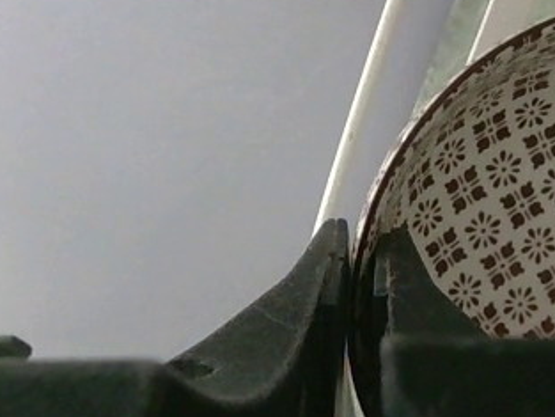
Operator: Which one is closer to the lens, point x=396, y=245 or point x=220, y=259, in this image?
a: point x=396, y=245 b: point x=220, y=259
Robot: a
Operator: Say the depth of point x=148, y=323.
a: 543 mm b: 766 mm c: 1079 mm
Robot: b
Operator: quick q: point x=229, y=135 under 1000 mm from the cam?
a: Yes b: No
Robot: a
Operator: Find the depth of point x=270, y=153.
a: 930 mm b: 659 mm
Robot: b
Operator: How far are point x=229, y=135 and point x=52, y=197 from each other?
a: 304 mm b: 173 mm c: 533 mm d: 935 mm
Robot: b
